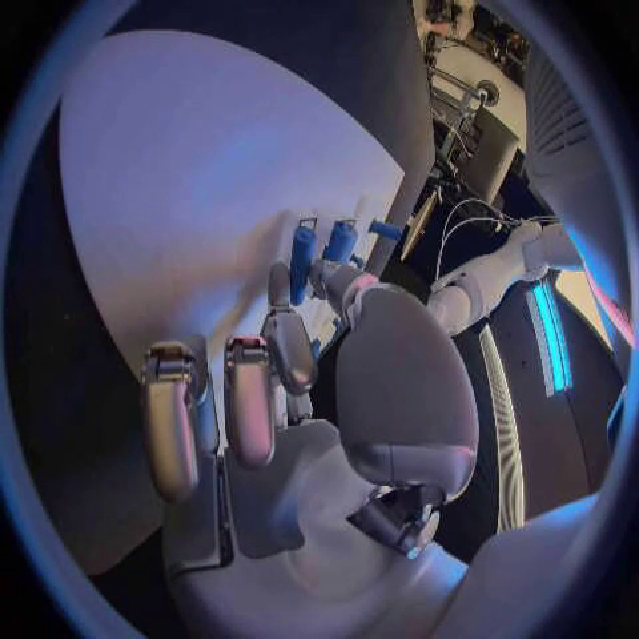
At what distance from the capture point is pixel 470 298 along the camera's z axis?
294 mm

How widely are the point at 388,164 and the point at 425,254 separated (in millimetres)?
2595

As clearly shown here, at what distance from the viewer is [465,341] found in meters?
2.129

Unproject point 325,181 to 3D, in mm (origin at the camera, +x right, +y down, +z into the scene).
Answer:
(8, -84, 121)

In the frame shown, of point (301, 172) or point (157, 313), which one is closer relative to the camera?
point (157, 313)

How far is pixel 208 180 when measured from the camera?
0.202 ft

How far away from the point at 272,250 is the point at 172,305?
0.230 feet

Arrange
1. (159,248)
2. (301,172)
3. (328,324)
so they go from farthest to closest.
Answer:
(328,324) > (301,172) > (159,248)

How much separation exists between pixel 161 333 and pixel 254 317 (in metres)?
0.074

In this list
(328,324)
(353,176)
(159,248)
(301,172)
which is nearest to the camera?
(159,248)

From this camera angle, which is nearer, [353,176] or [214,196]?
[214,196]

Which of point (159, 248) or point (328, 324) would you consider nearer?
point (159, 248)

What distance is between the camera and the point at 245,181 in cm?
7.6

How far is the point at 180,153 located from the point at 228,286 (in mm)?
68

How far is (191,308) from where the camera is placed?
8.8 cm

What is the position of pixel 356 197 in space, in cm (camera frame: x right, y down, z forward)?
(4.3, -10.3, 17.0)

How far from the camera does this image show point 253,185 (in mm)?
81

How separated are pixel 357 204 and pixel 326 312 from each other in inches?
6.11

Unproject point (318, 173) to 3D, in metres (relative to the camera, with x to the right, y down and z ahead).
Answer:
(0.002, -0.083, 0.111)

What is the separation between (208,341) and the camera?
11.2cm

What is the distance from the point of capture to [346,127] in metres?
0.103

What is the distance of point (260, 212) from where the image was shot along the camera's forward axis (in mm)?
94

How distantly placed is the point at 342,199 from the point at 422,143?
0.291 meters
